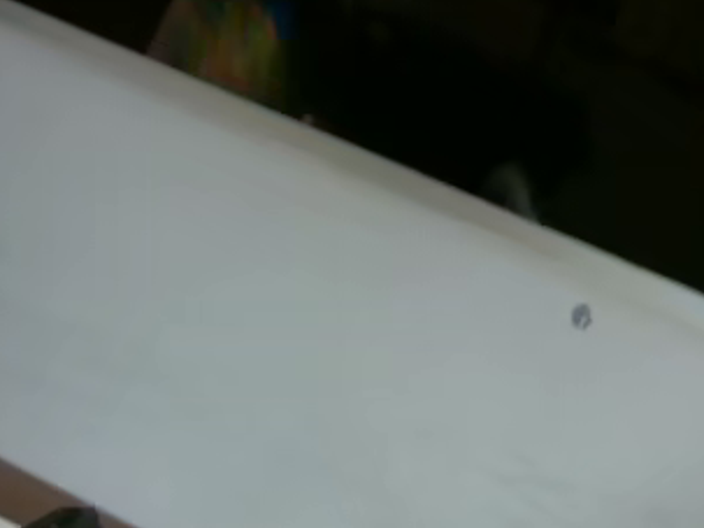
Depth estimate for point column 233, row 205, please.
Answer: Point column 233, row 205 has a depth from the camera of 70.1 centimeters.
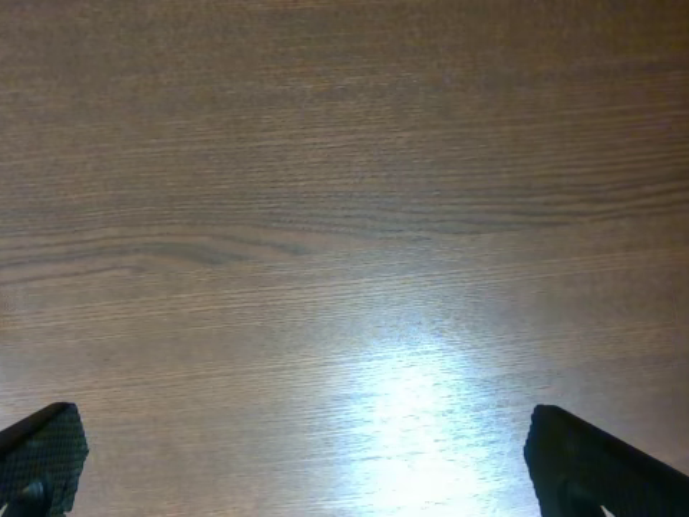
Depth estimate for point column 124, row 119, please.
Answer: Point column 124, row 119 has a depth from the camera of 24.3 centimeters.
